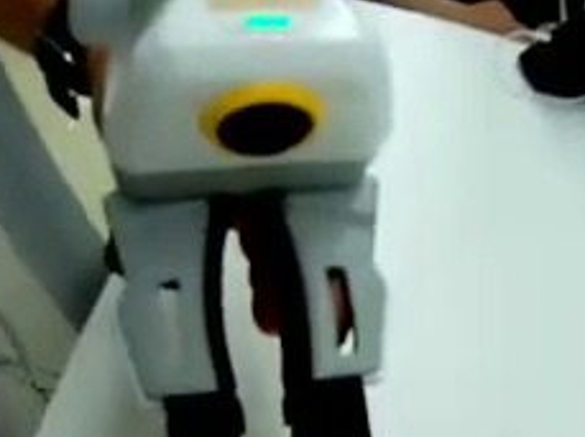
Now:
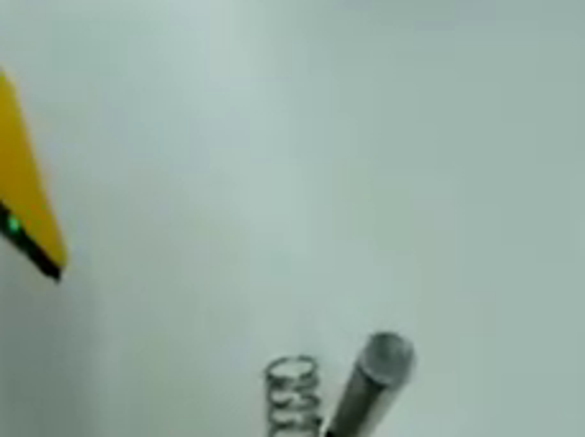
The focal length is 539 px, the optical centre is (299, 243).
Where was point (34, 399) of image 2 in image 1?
out of view
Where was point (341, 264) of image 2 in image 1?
[533, 419]
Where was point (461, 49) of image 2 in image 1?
out of view
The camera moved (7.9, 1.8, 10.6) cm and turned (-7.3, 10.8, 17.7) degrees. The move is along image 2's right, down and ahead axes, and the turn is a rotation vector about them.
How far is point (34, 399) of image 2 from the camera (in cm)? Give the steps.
In image 1: out of view, so can't triangulate
Depth by eye ≈ 14.5 cm
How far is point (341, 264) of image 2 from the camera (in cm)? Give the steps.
In image 1: (533, 419)
Lens distortion: too large to triangulate
Depth by eye ≈ 18.6 cm
